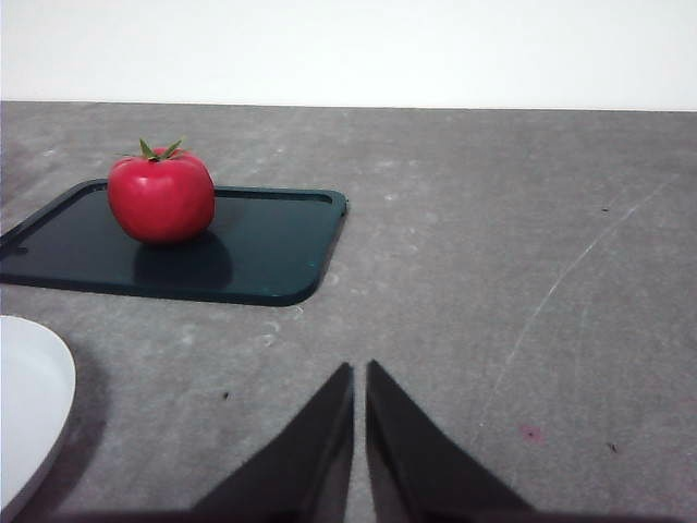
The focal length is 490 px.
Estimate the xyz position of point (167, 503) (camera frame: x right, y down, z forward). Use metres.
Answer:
(-0.084, 0.108, 0.218)

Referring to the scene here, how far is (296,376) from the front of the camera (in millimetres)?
279

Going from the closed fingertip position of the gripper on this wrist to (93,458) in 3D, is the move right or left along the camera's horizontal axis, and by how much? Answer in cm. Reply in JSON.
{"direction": "left", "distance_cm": 12.8}

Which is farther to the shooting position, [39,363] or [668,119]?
[668,119]

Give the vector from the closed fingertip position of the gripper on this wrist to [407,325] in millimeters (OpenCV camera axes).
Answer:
(31, 12, 189)

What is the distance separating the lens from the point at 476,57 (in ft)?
2.120

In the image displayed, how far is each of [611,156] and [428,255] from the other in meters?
0.288

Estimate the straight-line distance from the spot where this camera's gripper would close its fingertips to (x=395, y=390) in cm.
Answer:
2.0

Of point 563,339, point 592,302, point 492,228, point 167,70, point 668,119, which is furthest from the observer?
point 167,70

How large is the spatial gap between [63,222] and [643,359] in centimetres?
45.4

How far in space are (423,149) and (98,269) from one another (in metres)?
0.355

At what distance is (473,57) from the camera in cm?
64.7

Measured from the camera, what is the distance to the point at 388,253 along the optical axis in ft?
1.257

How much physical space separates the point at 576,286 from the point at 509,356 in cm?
9.3

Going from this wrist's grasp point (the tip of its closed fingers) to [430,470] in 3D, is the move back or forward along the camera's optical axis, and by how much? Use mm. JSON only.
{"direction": "back", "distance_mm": 48}

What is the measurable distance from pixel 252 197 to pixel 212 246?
0.292 ft

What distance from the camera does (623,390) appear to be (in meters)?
0.265

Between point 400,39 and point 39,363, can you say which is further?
point 400,39

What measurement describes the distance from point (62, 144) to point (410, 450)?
25.90 inches

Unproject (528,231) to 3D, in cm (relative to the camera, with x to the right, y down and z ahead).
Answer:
(14.1, -2.4, 40.5)

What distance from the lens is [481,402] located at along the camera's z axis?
0.260 meters

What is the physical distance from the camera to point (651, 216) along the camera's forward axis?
0.421 metres

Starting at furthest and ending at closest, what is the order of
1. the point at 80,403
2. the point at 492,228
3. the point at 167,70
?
the point at 167,70 → the point at 492,228 → the point at 80,403

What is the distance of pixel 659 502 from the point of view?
0.212 m

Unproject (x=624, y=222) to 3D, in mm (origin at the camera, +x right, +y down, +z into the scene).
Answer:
(224, -31, 413)

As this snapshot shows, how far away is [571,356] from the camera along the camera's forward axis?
287 millimetres

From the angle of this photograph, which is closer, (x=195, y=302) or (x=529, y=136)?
(x=195, y=302)
